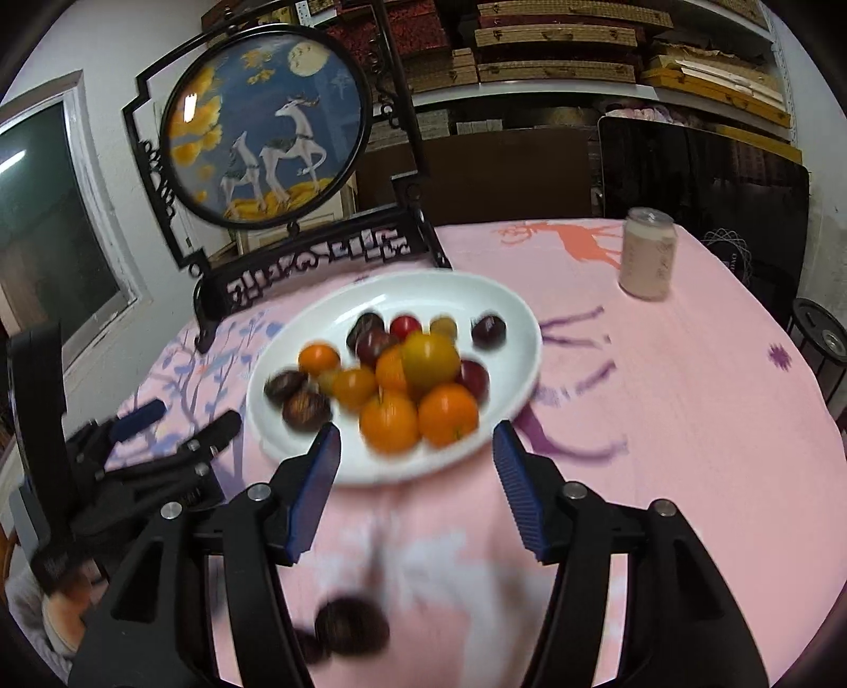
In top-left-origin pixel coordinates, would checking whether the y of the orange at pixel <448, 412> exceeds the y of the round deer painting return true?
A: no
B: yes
B

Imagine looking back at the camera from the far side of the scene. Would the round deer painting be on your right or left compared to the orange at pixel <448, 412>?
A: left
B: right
B

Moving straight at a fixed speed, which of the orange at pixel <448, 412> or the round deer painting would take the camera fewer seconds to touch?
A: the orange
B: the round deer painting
A

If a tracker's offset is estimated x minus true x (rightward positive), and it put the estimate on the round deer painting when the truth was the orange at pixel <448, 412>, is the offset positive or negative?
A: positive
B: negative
B

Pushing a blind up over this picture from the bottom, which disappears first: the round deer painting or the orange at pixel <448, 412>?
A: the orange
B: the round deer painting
A

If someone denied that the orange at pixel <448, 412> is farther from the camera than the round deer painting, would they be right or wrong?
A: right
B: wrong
A

